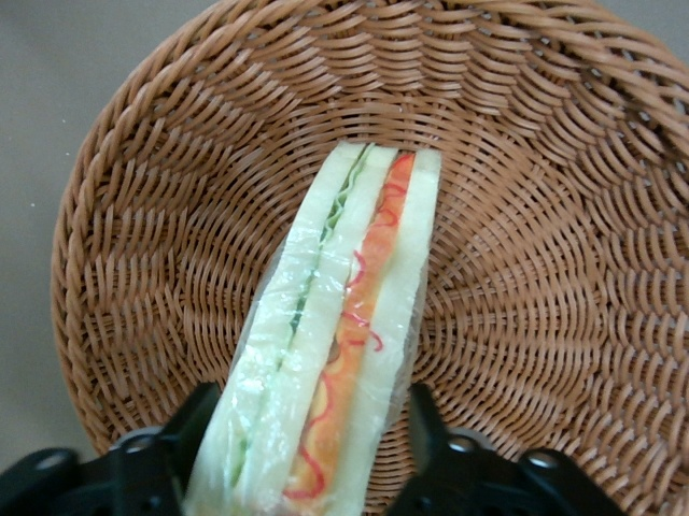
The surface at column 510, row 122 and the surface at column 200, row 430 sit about 17.5 centimetres from each other.
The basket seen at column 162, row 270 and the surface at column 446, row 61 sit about 16.8 centimetres from each other.
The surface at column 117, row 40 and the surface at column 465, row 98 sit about 17.7 centimetres from each other.
